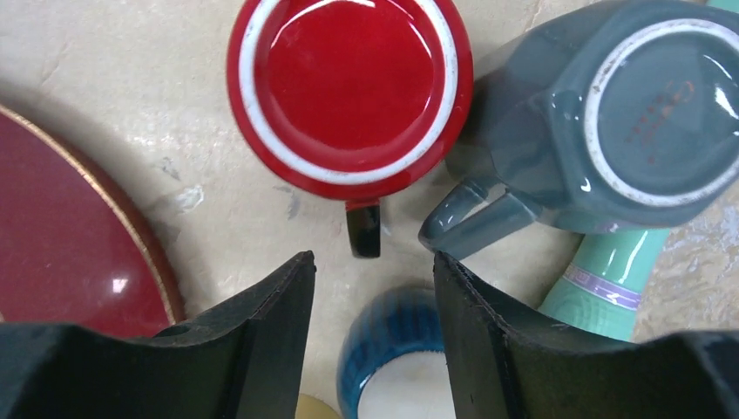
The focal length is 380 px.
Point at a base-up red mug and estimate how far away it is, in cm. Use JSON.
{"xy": [349, 69], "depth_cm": 11.8}
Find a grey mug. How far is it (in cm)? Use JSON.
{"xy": [601, 130], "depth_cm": 9.7}
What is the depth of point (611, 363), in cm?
4.2
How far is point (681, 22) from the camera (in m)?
0.092
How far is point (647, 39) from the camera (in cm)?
9.3
